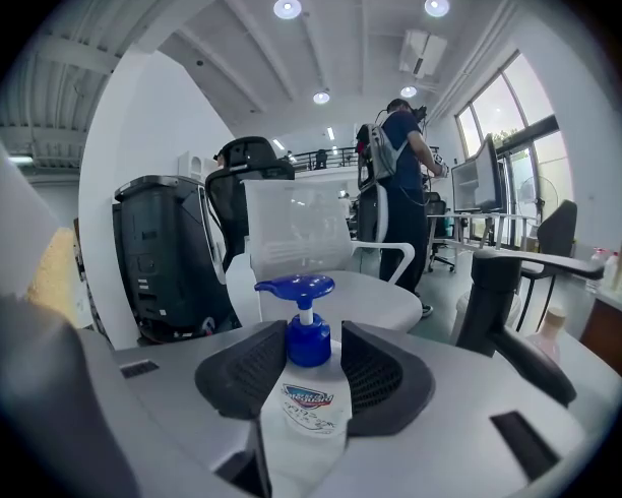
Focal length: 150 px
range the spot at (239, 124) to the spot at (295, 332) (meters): 7.17
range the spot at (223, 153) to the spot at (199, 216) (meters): 0.44
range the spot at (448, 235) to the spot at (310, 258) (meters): 2.29
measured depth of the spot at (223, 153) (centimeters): 68
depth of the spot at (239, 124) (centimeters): 462
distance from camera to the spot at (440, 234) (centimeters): 181
